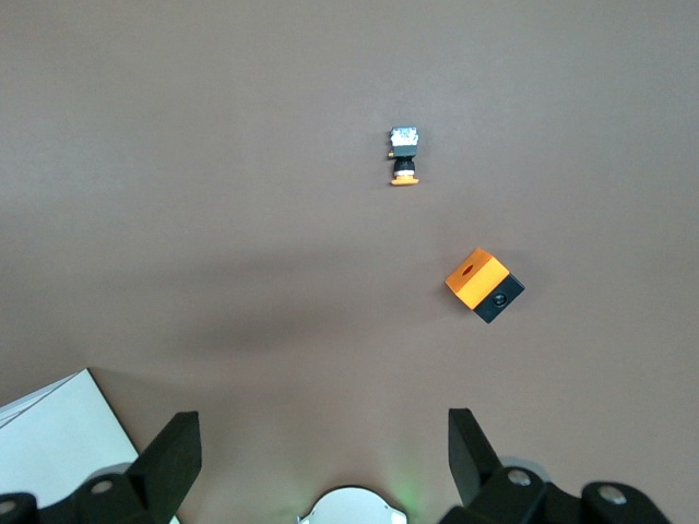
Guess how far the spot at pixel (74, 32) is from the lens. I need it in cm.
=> 57.4
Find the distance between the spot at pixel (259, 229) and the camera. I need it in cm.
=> 63.0
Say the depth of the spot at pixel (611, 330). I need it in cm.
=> 65.4
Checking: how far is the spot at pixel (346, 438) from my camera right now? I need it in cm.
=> 70.3
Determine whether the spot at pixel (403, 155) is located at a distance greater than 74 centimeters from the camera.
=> No
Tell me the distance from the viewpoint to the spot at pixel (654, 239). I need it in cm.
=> 62.2
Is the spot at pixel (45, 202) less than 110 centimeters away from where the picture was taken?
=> Yes
